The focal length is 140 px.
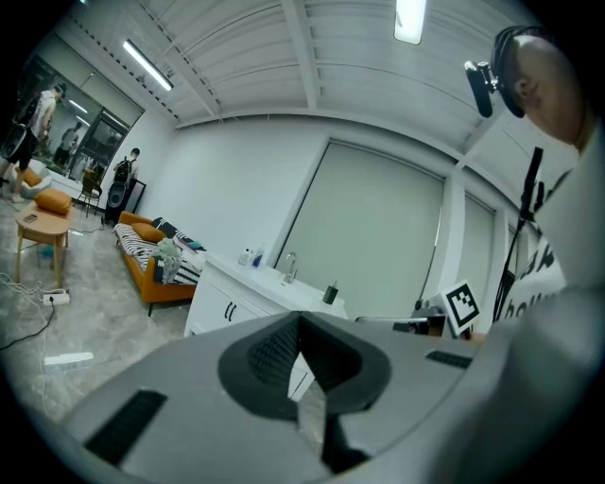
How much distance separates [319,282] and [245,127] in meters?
2.52

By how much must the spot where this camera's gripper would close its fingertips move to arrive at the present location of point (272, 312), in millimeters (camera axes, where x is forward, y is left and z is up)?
(634, 167, -348)

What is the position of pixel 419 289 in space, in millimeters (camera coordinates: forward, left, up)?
(1161, -1201, -495)

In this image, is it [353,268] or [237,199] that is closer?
[353,268]

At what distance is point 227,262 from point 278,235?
55.6 centimetres

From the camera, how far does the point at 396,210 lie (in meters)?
1.33

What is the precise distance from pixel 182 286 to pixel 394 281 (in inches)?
79.80

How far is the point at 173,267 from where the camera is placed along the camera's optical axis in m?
0.94

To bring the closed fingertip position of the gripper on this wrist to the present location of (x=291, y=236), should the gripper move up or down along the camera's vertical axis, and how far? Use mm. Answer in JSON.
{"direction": "up", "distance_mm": 100}

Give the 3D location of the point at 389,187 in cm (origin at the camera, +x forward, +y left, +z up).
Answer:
(138.1, -99.1, 59.9)

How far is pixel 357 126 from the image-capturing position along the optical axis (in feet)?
4.63

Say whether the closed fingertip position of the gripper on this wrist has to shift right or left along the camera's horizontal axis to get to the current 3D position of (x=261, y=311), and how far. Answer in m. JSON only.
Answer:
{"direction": "left", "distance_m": 0.238}

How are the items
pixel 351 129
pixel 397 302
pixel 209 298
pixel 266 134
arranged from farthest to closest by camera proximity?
1. pixel 266 134
2. pixel 351 129
3. pixel 397 302
4. pixel 209 298

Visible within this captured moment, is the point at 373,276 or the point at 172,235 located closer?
the point at 373,276

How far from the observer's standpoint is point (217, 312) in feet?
2.66

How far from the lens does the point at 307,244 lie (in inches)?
57.35

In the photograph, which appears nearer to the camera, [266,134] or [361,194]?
[361,194]

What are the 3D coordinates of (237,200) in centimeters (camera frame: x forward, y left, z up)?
(152.4, 72.7, 46.5)

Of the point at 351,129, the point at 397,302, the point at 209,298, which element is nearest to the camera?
the point at 209,298

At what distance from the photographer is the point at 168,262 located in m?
0.90

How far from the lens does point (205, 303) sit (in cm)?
83.8

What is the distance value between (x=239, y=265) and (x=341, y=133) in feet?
6.09

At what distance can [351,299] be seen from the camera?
50.65 inches

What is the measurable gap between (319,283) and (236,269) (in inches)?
32.45

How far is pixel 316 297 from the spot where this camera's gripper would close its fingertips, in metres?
1.07

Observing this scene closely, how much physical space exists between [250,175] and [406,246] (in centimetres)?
191.5

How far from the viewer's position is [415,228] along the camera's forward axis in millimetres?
1261
